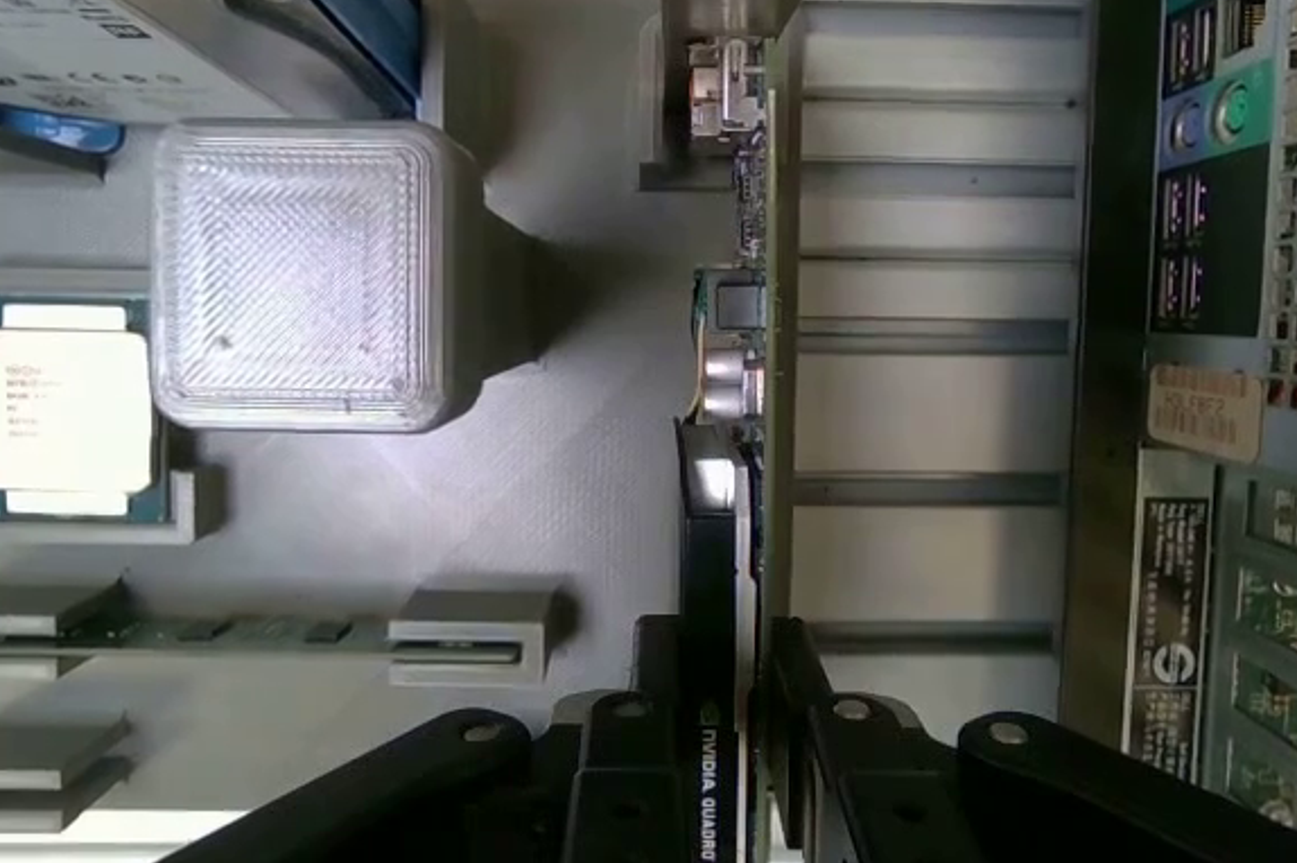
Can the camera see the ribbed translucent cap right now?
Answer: Yes
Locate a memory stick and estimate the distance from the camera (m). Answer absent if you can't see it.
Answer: column 163, row 624, 0.215 m
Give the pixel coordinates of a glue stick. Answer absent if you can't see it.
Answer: absent
